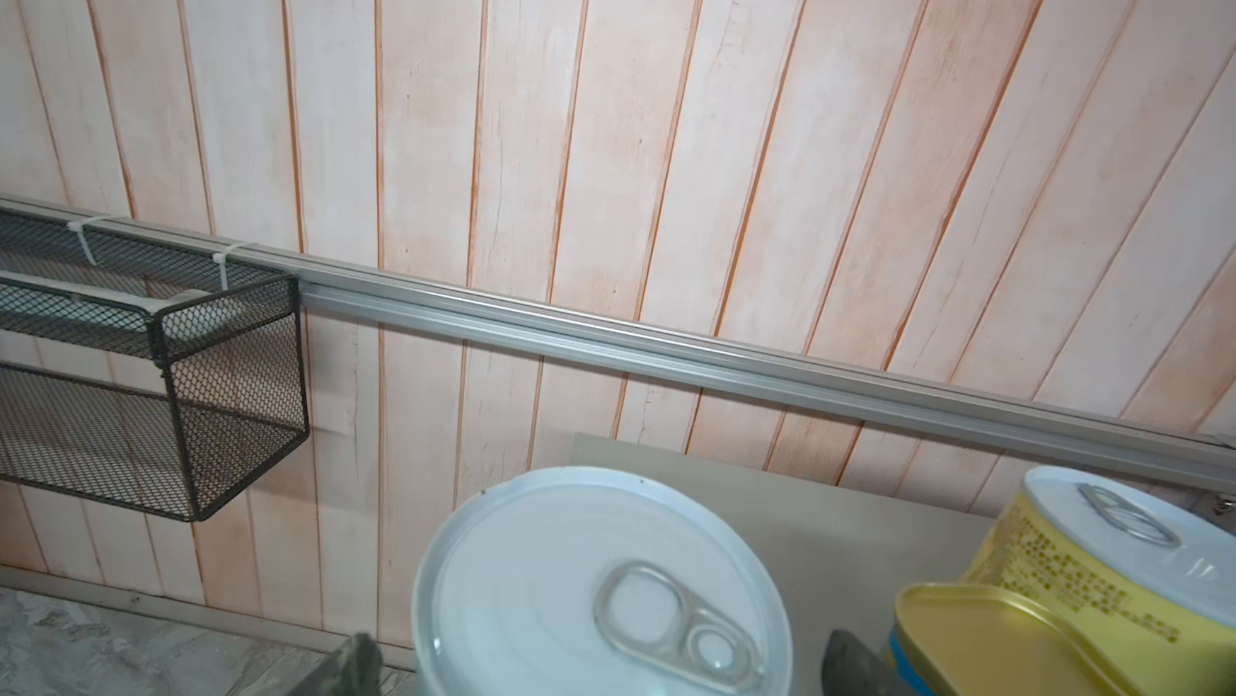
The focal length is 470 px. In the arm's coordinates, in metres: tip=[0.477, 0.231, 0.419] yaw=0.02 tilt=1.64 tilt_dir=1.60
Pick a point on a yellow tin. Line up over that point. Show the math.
Yellow tin: at (1020, 676)
Where the gripper would land: (593, 657)
Error right in the picture ~ 0.105 m
Error up in the picture ~ 0.011 m (as if seen from straight overhead; perspective puts the point's pixel below the landing spot)
Picture right, in the arm's axes = (cos(yaw), sin(yaw)) = (cos(0.02), sin(0.02)) = (1.000, 0.020)
Picture up, in the arm's axes = (-sin(yaw), cos(yaw)) = (-0.020, 1.000)
Move = error right * picture right + error up * picture up = 0.105 * (1.000, 0.020) + 0.011 * (-0.020, 1.000) = (0.105, 0.013) m
Goal = tip + move = (0.477, 0.231) + (0.105, 0.013) = (0.582, 0.244) m
Distance to move = sqrt(0.105**2 + 0.013**2) = 0.106 m
Lined up to begin with (within 0.02 m)? 0.106 >= 0.02, so no
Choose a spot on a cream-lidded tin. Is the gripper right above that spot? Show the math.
Cream-lidded tin: at (605, 635)
Where the gripper would land: (593, 657)
Error right in the picture ~ 0.001 m
Error up in the picture ~ -0.004 m
Picture right, in the arm's axes = (cos(yaw), sin(yaw)) = (cos(0.02), sin(0.02)) = (1.000, 0.020)
Picture up, in the arm's axes = (-sin(yaw), cos(yaw)) = (-0.020, 1.000)
Move = error right * picture right + error up * picture up = 0.001 * (1.000, 0.020) + (-0.004) * (-0.020, 1.000) = (0.001, -0.004) m
Goal = tip + move = (0.477, 0.231) + (0.001, -0.004) = (0.478, 0.227) m
Distance to move = sqrt(0.001**2 + (-0.004)**2) = 0.004 m
Lined up (within 0.02 m)? 0.004 < 0.02, so yes
